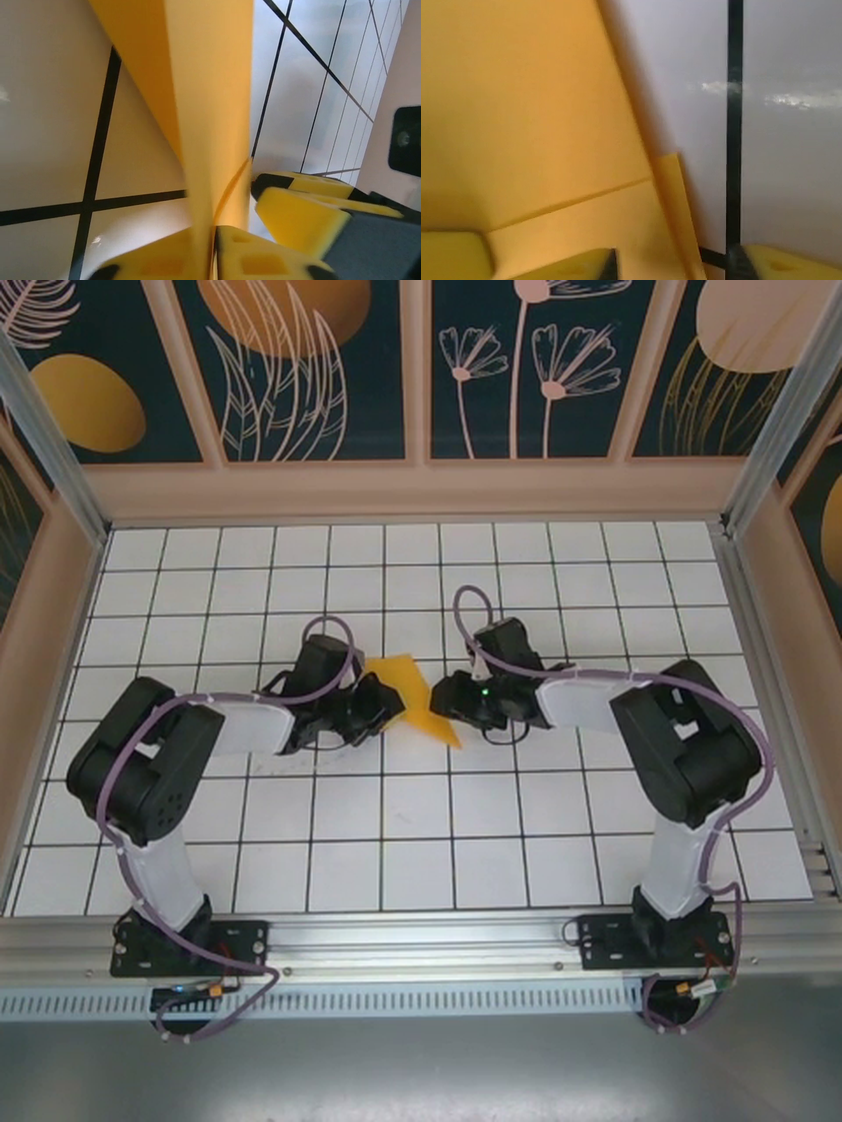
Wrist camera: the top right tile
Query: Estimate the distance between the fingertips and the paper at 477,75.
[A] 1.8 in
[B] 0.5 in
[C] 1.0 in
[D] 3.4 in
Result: D
